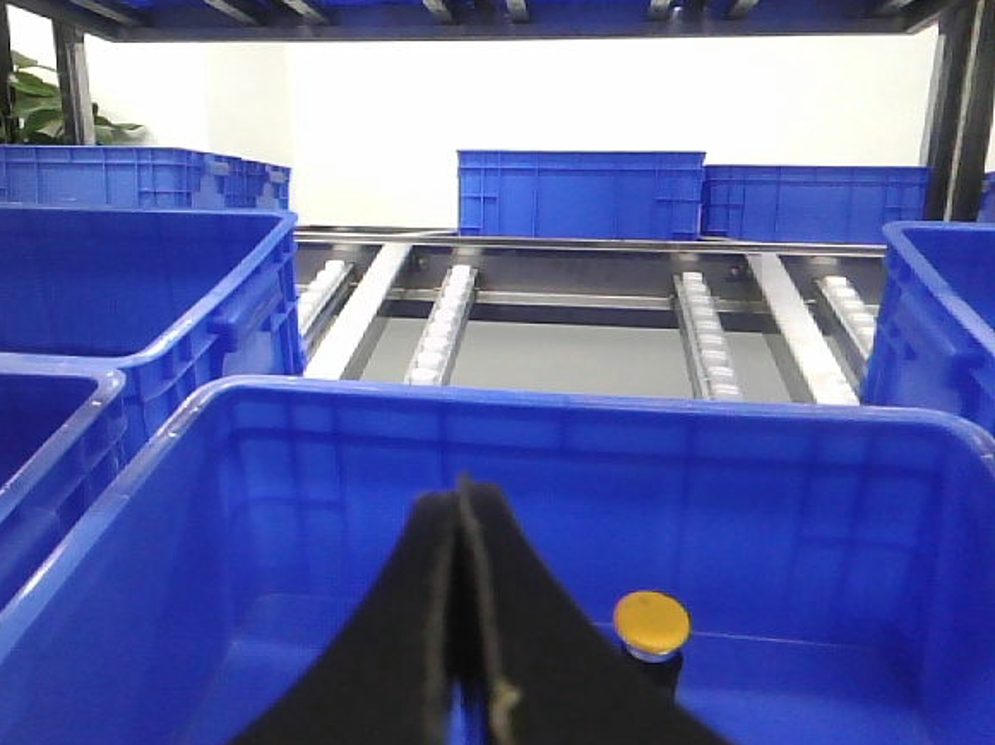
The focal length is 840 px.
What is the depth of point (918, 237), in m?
0.731
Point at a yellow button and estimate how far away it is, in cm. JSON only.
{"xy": [649, 619], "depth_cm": 43.6}
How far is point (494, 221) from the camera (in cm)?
153.1
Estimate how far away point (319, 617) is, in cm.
54.4
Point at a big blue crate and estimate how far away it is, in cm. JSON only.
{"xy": [512, 194], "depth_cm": 151.9}
